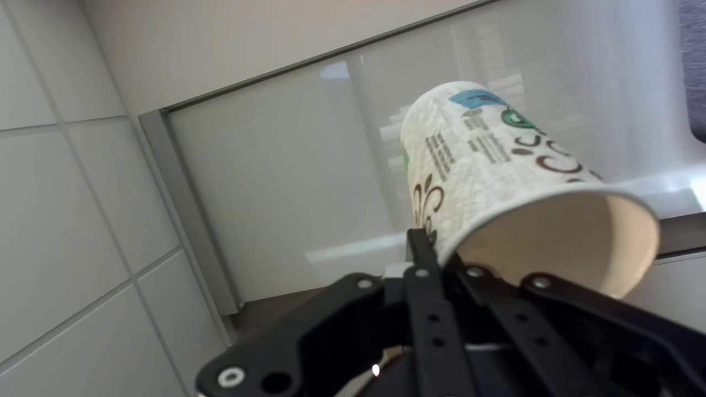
### How big is the depth gap between the glossy pale panel seen at (287, 193) and the spot at (457, 381)?
a: 0.4 metres b: 1.4 metres c: 0.8 metres d: 0.2 metres
b

### Say whether the paper cup seen at (469, 160) is located less than 0.07 metres from the camera that shot this.
a: Yes b: No
b

### How far into the scene is the spot at (156, 234), counting from the camera?
a: 2.4 metres b: 1.4 metres
b

### Is it the spot at (343, 44) or the spot at (263, 275) that's closer to the camera?
a: the spot at (263, 275) b: the spot at (343, 44)
b

### Checking: how far is the spot at (317, 104) from my camera right now?
a: 2.8 metres b: 1.4 metres c: 2.0 metres d: 1.0 metres
b

### Estimate, in the real 3D scene, the distance from the glossy pale panel seen at (287, 193) to the paper cup seen at (469, 160).
a: 0.7 metres b: 0.3 metres c: 1.4 metres d: 2.8 metres
c

